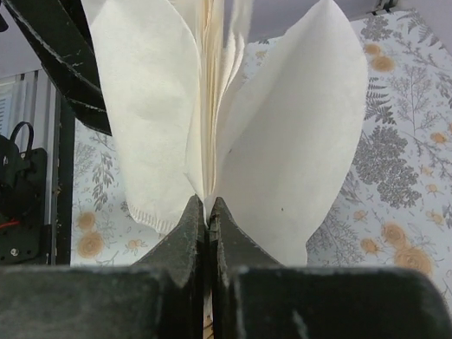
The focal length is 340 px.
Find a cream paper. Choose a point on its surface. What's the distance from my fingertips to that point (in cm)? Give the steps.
Where the fingertips would meet: at (207, 205), depth ~ 14.9 cm
Cream paper: at (268, 144), depth ~ 16.7 cm
Ahead = object depth - fingertip depth = 16.7 - 14.9 = 1.8 cm
Right of the fingertips ~ 3.0 cm
Down from the fingertips ~ -2.8 cm
Straight-line distance = sqrt(ahead**2 + right**2 + down**2) = sqrt(1.8**2 + 3.0**2 + (-2.8)**2) = 4.5 cm
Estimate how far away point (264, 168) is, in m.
0.167
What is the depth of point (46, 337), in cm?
3.0
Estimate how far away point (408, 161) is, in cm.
51.8
